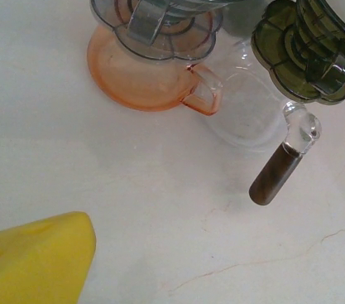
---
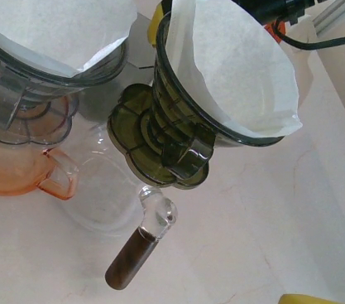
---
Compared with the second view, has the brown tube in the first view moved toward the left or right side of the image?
right
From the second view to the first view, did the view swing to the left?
yes
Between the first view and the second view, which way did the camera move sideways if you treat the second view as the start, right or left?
left
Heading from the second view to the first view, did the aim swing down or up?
down
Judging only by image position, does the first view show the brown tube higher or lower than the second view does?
higher
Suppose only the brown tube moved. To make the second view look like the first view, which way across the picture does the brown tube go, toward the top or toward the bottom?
toward the top
